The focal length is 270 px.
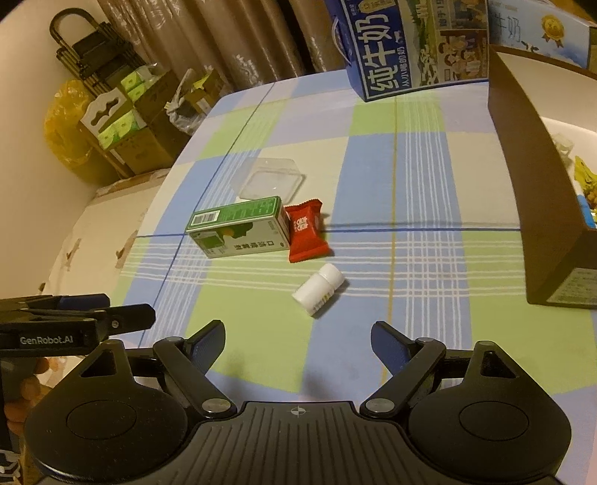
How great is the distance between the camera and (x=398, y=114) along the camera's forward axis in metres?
0.384

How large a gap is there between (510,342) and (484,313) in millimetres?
38

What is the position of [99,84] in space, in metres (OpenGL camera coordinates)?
(-1.182, 1.043, -1.107)

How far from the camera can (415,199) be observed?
29.4 centimetres

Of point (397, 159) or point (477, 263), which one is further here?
point (397, 159)

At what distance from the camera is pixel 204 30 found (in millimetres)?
1131

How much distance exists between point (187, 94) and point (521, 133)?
115.2 cm

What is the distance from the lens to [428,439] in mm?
44

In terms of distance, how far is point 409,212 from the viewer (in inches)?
11.30

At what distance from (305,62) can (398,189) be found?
4.555 feet

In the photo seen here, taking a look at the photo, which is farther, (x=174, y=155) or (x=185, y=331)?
(x=174, y=155)

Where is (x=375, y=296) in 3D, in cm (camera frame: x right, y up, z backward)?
(7.2, -3.5, -25.3)

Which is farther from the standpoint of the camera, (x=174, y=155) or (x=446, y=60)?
(x=174, y=155)

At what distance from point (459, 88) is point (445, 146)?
0.640ft

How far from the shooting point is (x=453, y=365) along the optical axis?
0.080 meters

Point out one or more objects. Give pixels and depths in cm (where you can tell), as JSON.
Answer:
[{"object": "brown open-topped box", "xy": [534, 194], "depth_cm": 18.7}, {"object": "red snack packet", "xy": [307, 231], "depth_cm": 29.3}, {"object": "clear plastic container", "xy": [271, 179]}, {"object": "small white bottle", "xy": [319, 287], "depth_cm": 25.1}]

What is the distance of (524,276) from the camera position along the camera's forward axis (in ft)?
0.678

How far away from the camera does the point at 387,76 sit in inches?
15.05
